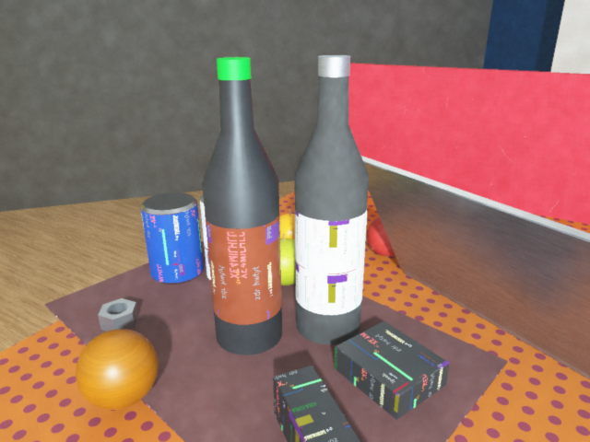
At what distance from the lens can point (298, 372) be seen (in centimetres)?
41.6

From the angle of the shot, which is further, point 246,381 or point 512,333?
point 512,333

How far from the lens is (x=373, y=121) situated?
96.9cm

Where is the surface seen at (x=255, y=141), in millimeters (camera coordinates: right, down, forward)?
(-37, -75, 441)

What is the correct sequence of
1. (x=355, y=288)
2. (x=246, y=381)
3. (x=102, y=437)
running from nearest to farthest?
(x=102, y=437) → (x=246, y=381) → (x=355, y=288)

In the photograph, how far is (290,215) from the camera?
0.718 metres

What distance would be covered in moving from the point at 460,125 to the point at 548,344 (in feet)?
1.637

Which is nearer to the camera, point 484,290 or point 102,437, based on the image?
point 102,437

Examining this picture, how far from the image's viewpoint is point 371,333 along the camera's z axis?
0.491 m

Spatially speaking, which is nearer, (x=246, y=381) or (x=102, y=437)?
(x=102, y=437)

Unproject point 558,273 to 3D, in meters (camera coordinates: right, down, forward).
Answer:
(0.224, 0.045, 0.400)

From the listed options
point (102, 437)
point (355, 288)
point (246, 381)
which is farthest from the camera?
point (355, 288)

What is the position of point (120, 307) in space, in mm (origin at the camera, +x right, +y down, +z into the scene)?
(-212, 104, 567)

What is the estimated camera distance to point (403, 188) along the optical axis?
50.9cm

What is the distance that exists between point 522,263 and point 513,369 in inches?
5.07

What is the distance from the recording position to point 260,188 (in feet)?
1.438

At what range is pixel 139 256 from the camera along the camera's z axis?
101.75 inches

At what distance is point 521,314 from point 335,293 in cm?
19.7

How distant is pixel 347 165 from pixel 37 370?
38.5 centimetres

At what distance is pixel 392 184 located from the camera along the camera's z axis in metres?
0.523

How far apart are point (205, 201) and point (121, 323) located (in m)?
0.198

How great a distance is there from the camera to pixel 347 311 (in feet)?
1.669

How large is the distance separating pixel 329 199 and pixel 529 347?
285 mm
